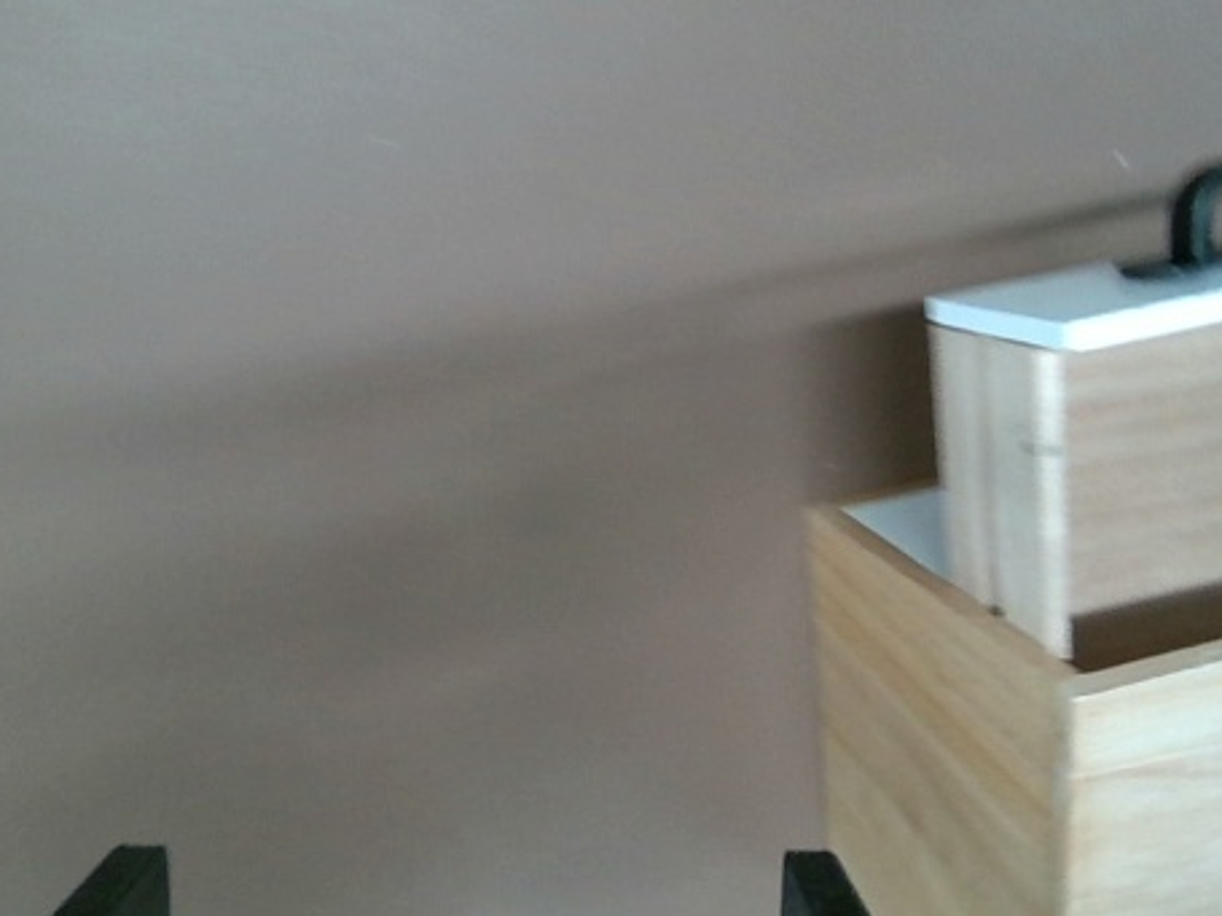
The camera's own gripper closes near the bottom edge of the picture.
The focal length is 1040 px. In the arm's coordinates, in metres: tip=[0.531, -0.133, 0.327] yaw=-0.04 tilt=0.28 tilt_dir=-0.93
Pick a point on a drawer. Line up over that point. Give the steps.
Drawer: at (1209, 441)
Going straight down, the gripper lands at: (391, 402)
Gap right in the image ≈ 0.297 m
Gap up in the image ≈ 0.002 m
Image right, in the arm's axes = (cos(yaw), sin(yaw)) = (cos(-0.04), sin(-0.04)) = (0.999, -0.040)
Image up, in the arm's axes = (-sin(yaw), cos(yaw)) = (0.040, 0.999)
Move = gap right · image right + gap up · image up = 0.297 · (0.999, -0.040) + 0.002 · (0.040, 0.999) = (0.297, -0.010) m
Target = tip + move = (0.531, -0.133) + (0.297, -0.010) = (0.828, -0.143) m
Distance to move = √(0.297² + (-0.010)²) = 0.297 m
Lined up already (within 0.02 m)? 0.297 ≥ 0.02, so no
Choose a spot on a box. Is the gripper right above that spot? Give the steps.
Box: at (1183, 874)
Going straight down, the gripper lands at: (391, 402)
Gap right in the image ≈ 0.264 m
Gap up in the image ≈ -0.142 m
Image right, in the arm's axes = (cos(yaw), sin(yaw)) = (cos(-0.04), sin(-0.04)) = (0.999, -0.040)
Image up, in the arm's axes = (-sin(yaw), cos(yaw)) = (0.040, 0.999)
Move = gap right · image right + gap up · image up = 0.264 · (0.999, -0.040) + (-0.142) · (0.040, 0.999) = (0.258, -0.152) m
Target = tip + move = (0.531, -0.133) + (0.258, -0.152) = (0.789, -0.285) m
Distance to move = √(0.258² + (-0.152)²) = 0.299 m
Lined up (within 0.02 m)? 0.299 ≥ 0.02, so no
